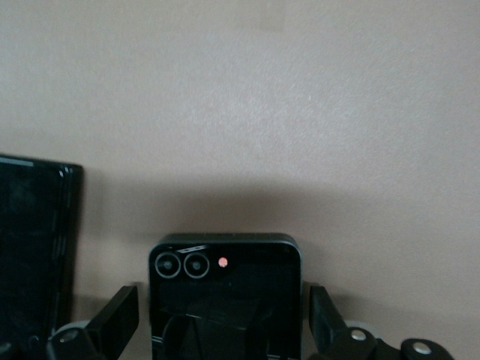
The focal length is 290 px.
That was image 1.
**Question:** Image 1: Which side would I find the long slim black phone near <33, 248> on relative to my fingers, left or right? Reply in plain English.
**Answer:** The answer is left.

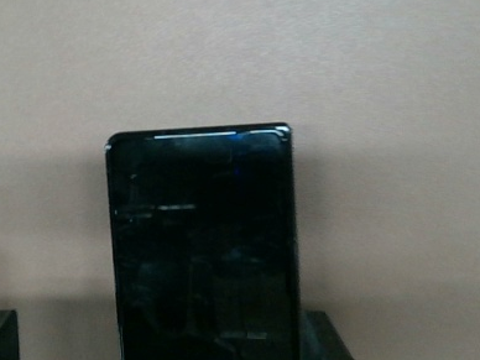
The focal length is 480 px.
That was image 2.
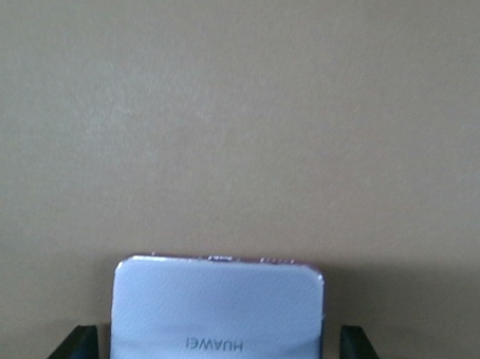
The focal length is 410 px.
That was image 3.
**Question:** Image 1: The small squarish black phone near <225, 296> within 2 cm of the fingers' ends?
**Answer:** No.

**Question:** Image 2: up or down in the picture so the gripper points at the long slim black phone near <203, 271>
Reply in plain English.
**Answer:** Move the hand up.

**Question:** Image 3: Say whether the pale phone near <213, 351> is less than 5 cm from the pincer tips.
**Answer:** Yes.

